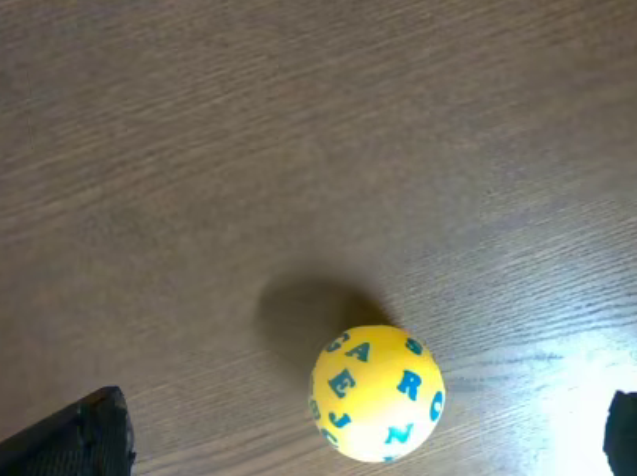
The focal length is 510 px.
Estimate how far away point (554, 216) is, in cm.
28.6
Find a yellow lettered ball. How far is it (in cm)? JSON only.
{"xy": [376, 388], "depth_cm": 22.7}
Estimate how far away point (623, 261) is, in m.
0.29
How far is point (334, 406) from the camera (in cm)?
23.0
